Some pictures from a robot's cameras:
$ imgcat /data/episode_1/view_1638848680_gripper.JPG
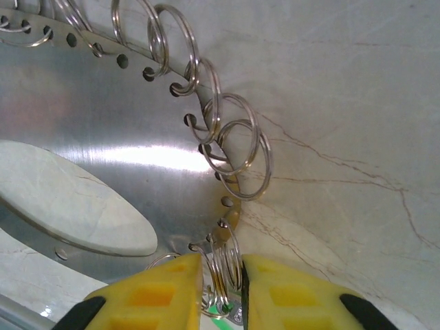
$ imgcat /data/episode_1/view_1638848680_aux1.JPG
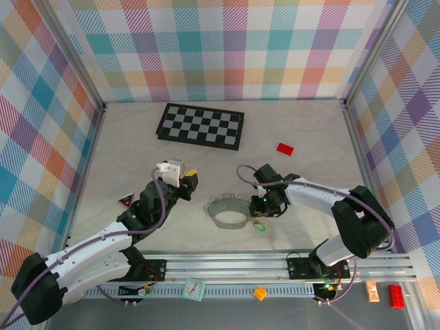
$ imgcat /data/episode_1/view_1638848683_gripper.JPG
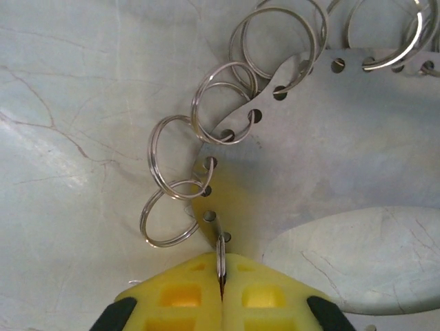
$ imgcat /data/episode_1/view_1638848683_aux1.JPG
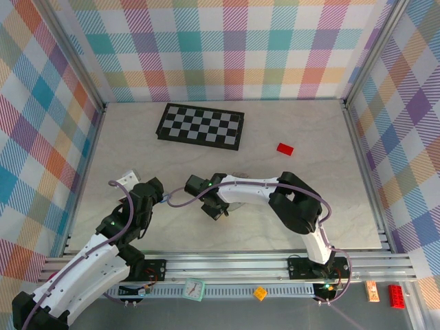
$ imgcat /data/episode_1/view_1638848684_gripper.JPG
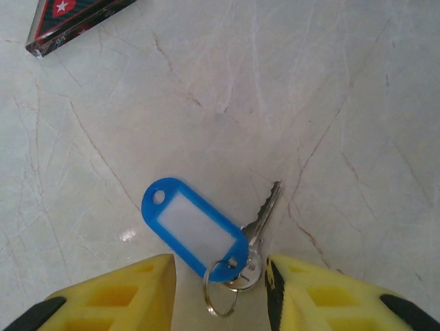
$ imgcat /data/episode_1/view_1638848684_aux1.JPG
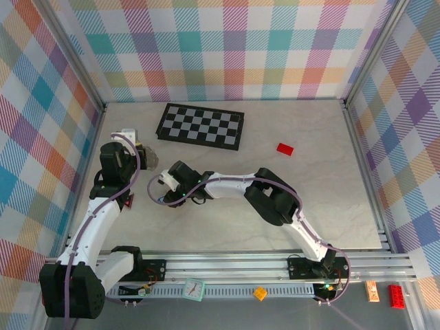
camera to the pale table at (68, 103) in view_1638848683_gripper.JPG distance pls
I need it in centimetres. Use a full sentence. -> From the lens, the pale table at (68, 103) in view_1638848683_gripper.JPG is about 7.2 centimeters away.
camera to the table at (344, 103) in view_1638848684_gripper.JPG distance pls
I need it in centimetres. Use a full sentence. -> Looking through the camera, the table at (344, 103) in view_1638848684_gripper.JPG is about 10.2 centimeters away.
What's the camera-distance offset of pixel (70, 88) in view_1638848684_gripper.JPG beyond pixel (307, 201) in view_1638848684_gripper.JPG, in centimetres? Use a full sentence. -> The distance from the camera to pixel (70, 88) in view_1638848684_gripper.JPG minus the distance to pixel (307, 201) in view_1638848684_gripper.JPG comes out to 4.1 centimeters.
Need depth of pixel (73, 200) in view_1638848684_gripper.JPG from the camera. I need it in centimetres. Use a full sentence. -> From where the picture was taken, pixel (73, 200) in view_1638848684_gripper.JPG is about 12.1 centimeters away.
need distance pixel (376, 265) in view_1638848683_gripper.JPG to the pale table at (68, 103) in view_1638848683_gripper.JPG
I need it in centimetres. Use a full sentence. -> The real-world distance between pixel (376, 265) in view_1638848683_gripper.JPG and the pale table at (68, 103) in view_1638848683_gripper.JPG is approximately 12.7 centimeters.
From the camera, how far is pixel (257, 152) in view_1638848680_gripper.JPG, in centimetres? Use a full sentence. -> Pixel (257, 152) in view_1638848680_gripper.JPG appears at a camera distance of 8.1 centimeters.
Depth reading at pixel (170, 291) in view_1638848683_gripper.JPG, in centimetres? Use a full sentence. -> Relative to the camera, pixel (170, 291) in view_1638848683_gripper.JPG sits at a depth of 7.0 centimeters.
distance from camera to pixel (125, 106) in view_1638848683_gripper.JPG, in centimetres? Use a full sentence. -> The z-distance from the camera to pixel (125, 106) in view_1638848683_gripper.JPG is 7.5 centimeters.
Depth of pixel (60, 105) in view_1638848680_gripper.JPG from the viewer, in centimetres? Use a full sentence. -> Along the camera's viewing axis, pixel (60, 105) in view_1638848680_gripper.JPG is 10.1 centimeters out.
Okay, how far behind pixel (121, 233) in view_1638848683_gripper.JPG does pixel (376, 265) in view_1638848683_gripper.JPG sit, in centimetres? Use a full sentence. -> The additional distance from the camera to pixel (376, 265) in view_1638848683_gripper.JPG, beyond pixel (121, 233) in view_1638848683_gripper.JPG, is 2.6 centimeters.
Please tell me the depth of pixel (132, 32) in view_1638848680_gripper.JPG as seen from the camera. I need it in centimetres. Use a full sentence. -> The estimated depth of pixel (132, 32) in view_1638848680_gripper.JPG from the camera is 8.0 centimeters.
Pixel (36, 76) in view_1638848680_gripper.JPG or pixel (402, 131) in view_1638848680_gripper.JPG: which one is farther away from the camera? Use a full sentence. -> Between pixel (36, 76) in view_1638848680_gripper.JPG and pixel (402, 131) in view_1638848680_gripper.JPG, the more distant from the lens is pixel (36, 76) in view_1638848680_gripper.JPG.
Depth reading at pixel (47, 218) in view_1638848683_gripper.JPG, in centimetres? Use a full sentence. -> The distance from the camera to pixel (47, 218) in view_1638848683_gripper.JPG comes out to 8.0 centimeters.
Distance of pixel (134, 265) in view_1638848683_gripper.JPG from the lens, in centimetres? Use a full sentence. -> Pixel (134, 265) in view_1638848683_gripper.JPG lies at roughly 9.1 centimeters from the camera.
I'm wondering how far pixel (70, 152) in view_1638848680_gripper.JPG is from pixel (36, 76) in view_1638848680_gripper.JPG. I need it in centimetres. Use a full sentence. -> The real-world distance between pixel (36, 76) in view_1638848680_gripper.JPG and pixel (70, 152) in view_1638848680_gripper.JPG is approximately 3.1 centimeters.
